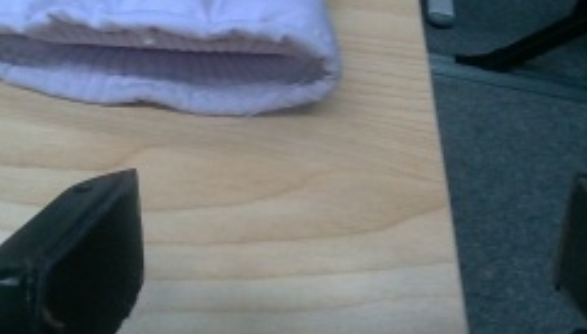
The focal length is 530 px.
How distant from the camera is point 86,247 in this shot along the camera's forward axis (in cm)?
7.3

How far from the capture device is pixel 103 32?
6.08 inches

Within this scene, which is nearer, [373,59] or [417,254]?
[417,254]

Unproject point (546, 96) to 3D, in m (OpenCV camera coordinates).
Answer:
(0.601, -0.167, 1.253)

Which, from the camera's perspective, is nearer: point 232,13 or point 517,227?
point 232,13

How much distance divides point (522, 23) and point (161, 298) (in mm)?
1575

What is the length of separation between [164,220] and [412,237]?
69 mm

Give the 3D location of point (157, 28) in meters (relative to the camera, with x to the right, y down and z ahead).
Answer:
(-0.039, -0.040, 0.152)

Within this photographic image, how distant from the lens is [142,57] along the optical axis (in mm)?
165

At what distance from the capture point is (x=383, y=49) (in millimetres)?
211

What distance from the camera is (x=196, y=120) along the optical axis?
17.1 cm

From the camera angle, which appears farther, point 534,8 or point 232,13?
point 534,8

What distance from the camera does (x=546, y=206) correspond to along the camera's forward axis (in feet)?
3.311

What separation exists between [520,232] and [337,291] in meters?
0.919

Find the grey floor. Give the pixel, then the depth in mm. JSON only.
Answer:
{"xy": [537, 252], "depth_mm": 928}

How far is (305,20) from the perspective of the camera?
16.0 cm

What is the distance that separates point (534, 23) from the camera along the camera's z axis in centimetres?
149.4

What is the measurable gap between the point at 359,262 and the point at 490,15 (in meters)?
1.516
